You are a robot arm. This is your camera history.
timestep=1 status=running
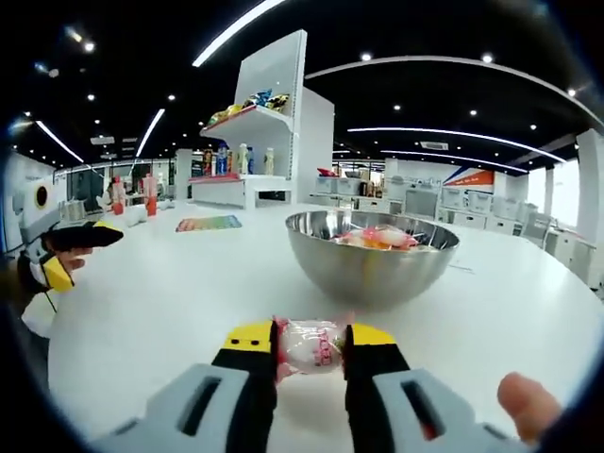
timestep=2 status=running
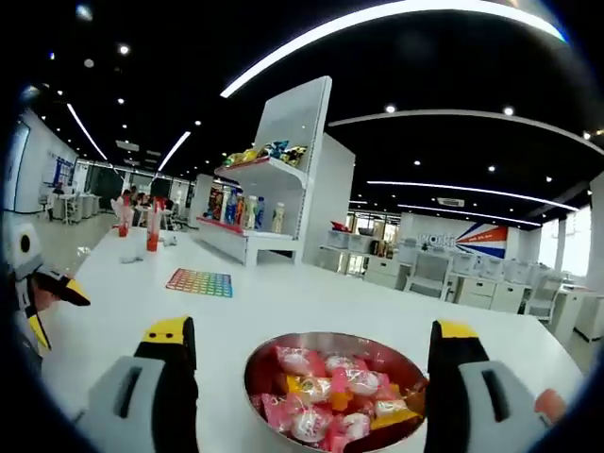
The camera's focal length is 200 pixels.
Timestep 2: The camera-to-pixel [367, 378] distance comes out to 16.8 centimeters.
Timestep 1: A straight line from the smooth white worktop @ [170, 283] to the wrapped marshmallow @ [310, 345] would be 24.3 centimeters long.
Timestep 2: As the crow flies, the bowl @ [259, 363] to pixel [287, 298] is 43.1 centimeters.
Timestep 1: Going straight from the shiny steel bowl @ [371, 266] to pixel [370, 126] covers 571.4 centimeters.
